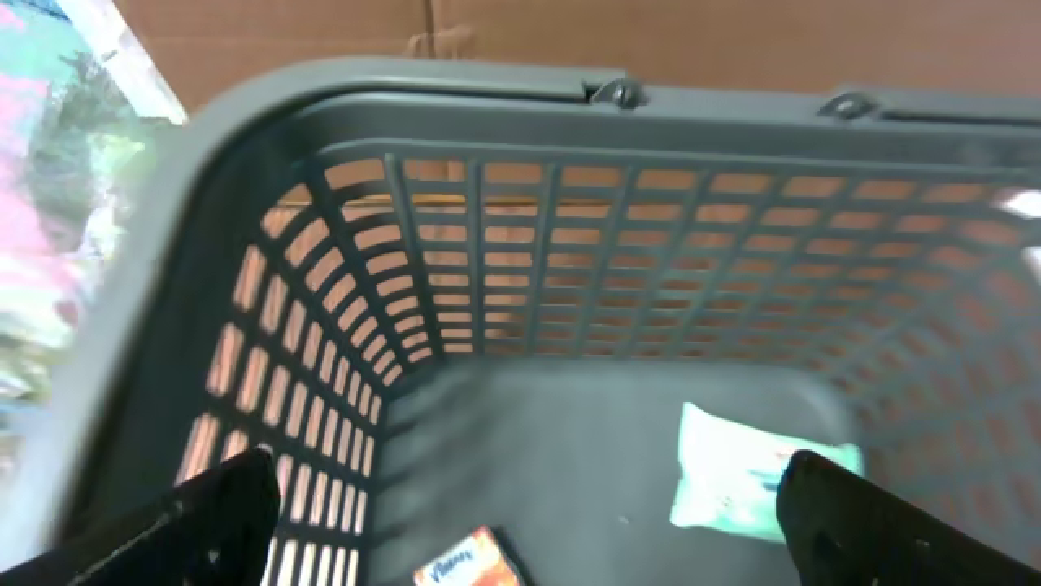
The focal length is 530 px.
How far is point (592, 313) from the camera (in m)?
0.353
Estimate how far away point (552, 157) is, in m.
0.237
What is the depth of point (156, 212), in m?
0.170
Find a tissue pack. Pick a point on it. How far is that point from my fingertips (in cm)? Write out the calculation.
Where the fingertips would meet: at (519, 480), depth ≈ 9.5 cm
Tissue pack: at (749, 472), depth ≈ 36.7 cm
Forward = object depth − fingertip depth = 36.7 − 9.5 = 27.2 cm
Right of the fingertips ≈ 15.8 cm
Down from the fingertips ≈ 9.1 cm
Distance = √(forward² + right² + down²) = √(27.2² + 15.8² + 9.1²) = 32.7 cm
